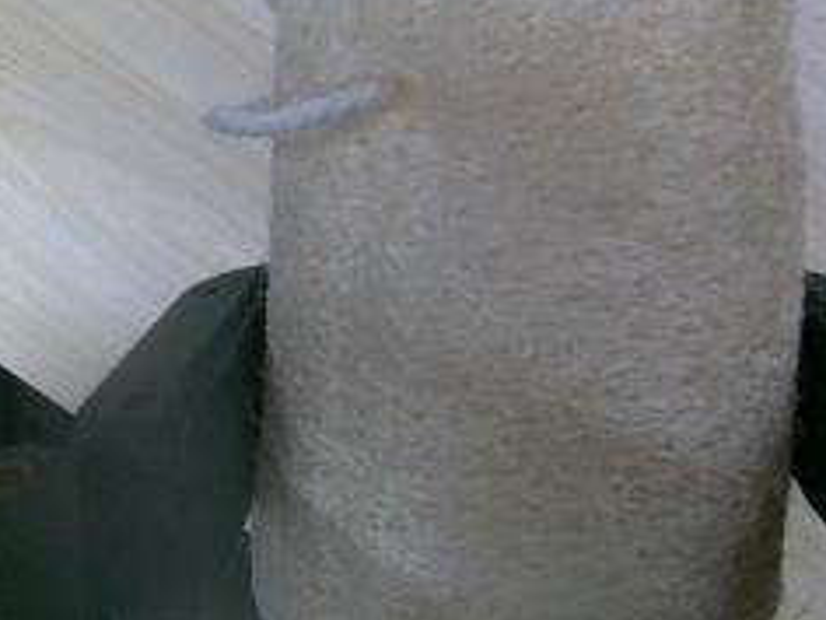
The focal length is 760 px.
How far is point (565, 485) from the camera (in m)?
0.072
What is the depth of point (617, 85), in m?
0.065
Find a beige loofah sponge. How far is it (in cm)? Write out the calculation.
Position in the image: (533, 306)
Opposite edges: (271, 288), (803, 288)
Size in pixels = 803 − 271 = 532 px
Physical size ≈ 5.3 cm
Depth = focal length × physical size ÷ size in pixels = 760 × 5.3 ÷ 532 = 7.6 cm
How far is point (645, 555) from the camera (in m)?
0.074
